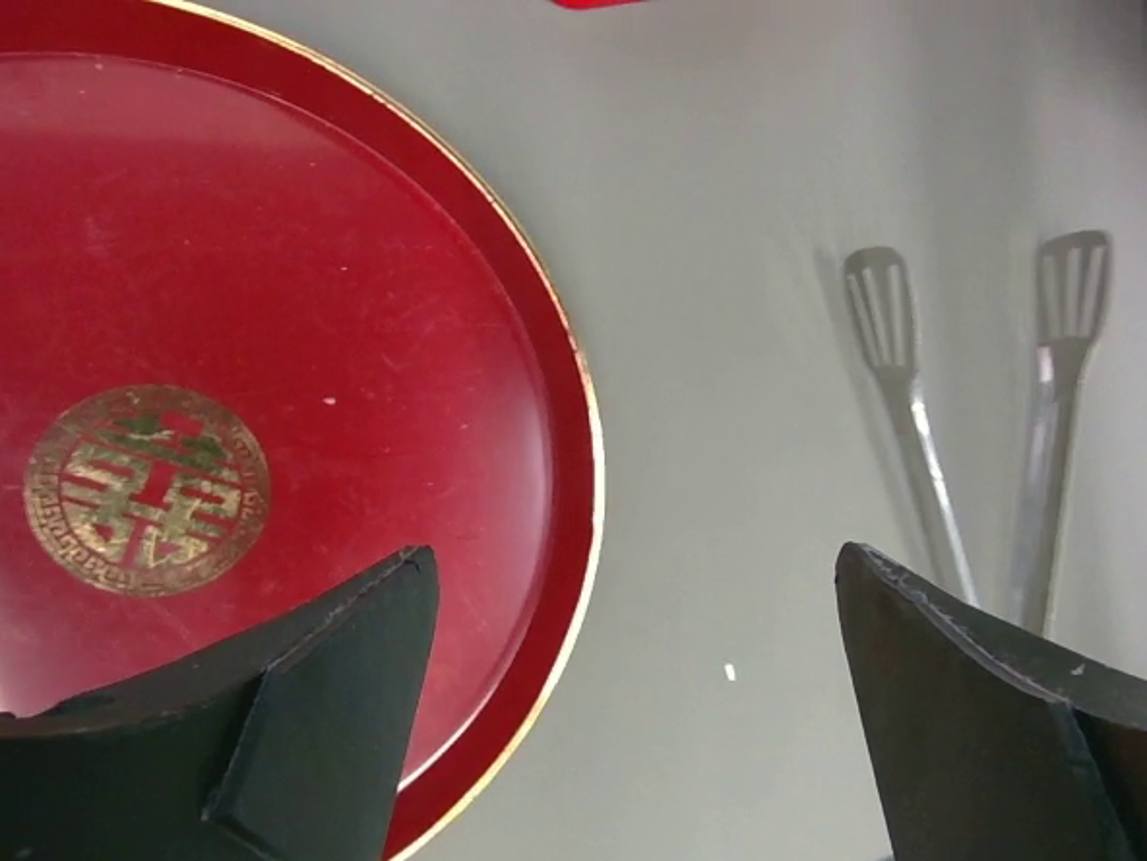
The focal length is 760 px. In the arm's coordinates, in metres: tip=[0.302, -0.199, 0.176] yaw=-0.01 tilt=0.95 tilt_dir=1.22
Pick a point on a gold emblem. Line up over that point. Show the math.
Gold emblem: at (148, 485)
Spot straight below the gripper: (472, 519)
Gap right in the picture ≈ -0.108 m
Gap up in the picture ≈ 0.014 m
Picture right, in the arm's axes = (cos(yaw), sin(yaw)) = (cos(-0.01), sin(-0.01)) = (1.000, -0.010)
Picture up, in the arm's axes = (-sin(yaw), cos(yaw)) = (0.010, 1.000)
Move = gap right × picture right + gap up × picture up = -0.108 × (1.000, -0.010) + 0.014 × (0.010, 1.000) = (-0.108, 0.015) m
New position = tip + move = (0.302, -0.199) + (-0.108, 0.015) = (0.194, -0.184) m
Distance to move = √((-0.108)² + 0.015²) = 0.109 m
Already lined up (within 0.02 m)? 0.109 ≥ 0.02, so no
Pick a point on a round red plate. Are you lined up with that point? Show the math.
Round red plate: at (291, 359)
Spot straight below the gripper: (472, 519)
Gap right in the picture ≈ -0.065 m
Gap up in the picture ≈ 0.058 m
Picture right, in the arm's axes = (cos(yaw), sin(yaw)) = (cos(-0.01), sin(-0.01)) = (1.000, -0.010)
Picture up, in the arm's axes = (-sin(yaw), cos(yaw)) = (0.010, 1.000)
Move = gap right × picture right + gap up × picture up = -0.065 × (1.000, -0.010) + 0.058 × (0.010, 1.000) = (-0.064, 0.059) m
New position = tip + move = (0.302, -0.199) + (-0.064, 0.059) = (0.238, -0.140) m
Distance to move = √((-0.064)² + 0.059²) = 0.087 m
Lined up (within 0.02 m)? 0.087 ≥ 0.02, so no
